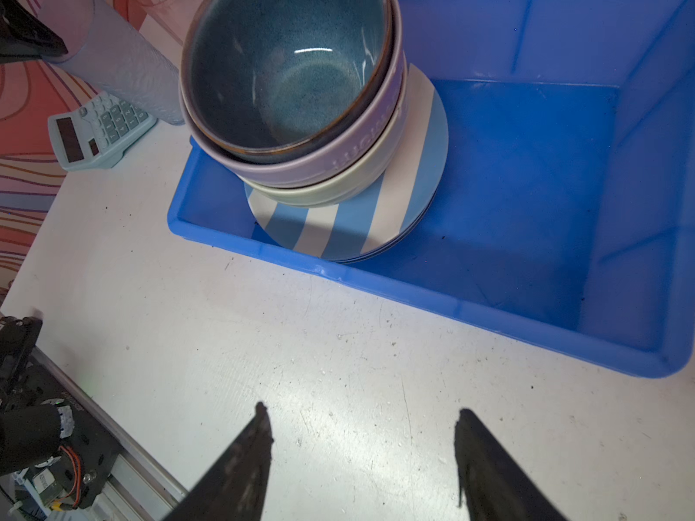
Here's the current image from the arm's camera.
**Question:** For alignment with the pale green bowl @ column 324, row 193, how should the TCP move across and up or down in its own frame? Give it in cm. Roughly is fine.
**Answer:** To line the gripper up with the pale green bowl @ column 324, row 193, it should move 3 centimetres left and 3 centimetres up.

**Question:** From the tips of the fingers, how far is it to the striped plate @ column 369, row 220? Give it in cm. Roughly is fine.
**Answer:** From the fingertips, the distance to the striped plate @ column 369, row 220 comes to 18 centimetres.

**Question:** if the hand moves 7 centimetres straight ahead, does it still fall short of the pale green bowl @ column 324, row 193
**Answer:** Yes.

